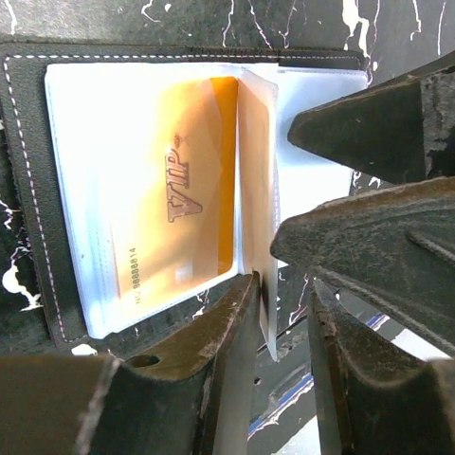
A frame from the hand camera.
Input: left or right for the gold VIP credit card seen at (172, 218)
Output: left
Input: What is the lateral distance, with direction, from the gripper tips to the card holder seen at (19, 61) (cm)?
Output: left 7.1 cm
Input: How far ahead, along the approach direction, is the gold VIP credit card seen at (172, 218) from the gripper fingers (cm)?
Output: 2.0 cm
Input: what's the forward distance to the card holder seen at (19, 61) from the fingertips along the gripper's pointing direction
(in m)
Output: 0.024 m
